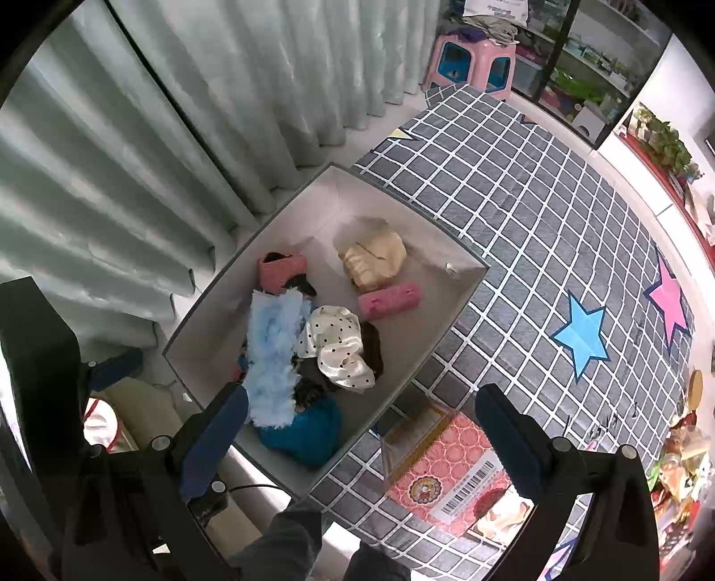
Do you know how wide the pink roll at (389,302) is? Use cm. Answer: 3.1
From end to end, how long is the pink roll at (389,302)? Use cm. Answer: 6.8
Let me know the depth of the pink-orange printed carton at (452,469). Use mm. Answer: 154
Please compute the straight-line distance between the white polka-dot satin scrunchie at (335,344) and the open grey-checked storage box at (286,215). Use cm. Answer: 14.9
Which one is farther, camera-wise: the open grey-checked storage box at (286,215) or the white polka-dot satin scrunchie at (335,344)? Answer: open grey-checked storage box
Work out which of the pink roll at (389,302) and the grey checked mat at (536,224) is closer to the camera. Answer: pink roll
